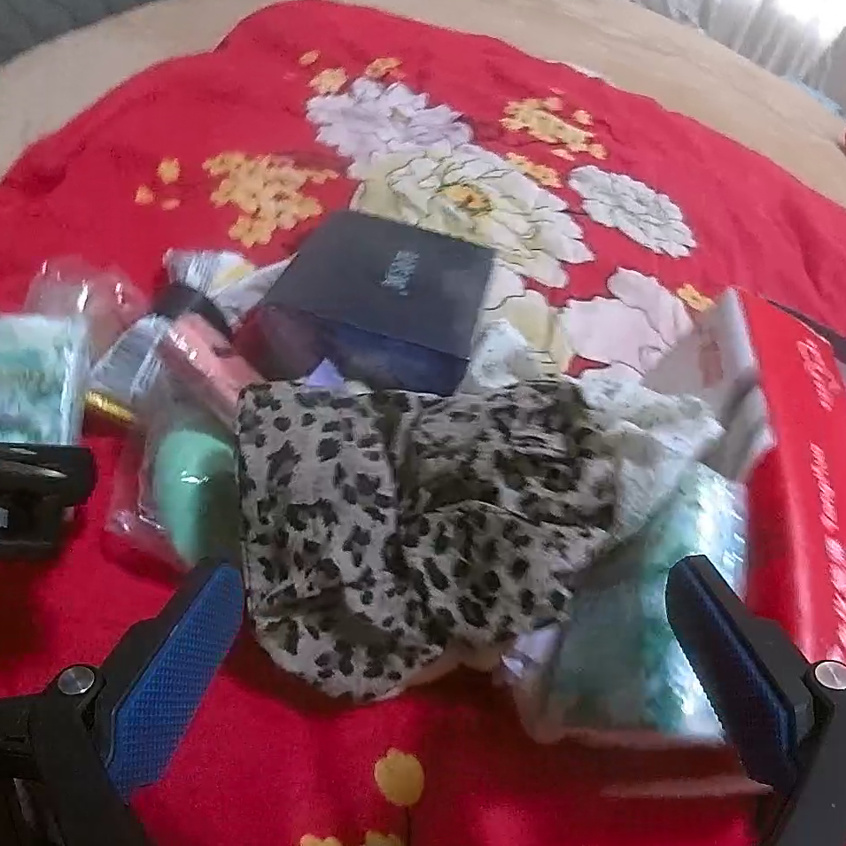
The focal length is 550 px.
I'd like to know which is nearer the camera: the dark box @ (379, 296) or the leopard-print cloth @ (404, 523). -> leopard-print cloth
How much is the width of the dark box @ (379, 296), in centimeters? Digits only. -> 7.0
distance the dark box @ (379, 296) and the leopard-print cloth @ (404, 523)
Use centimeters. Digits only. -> 8.3
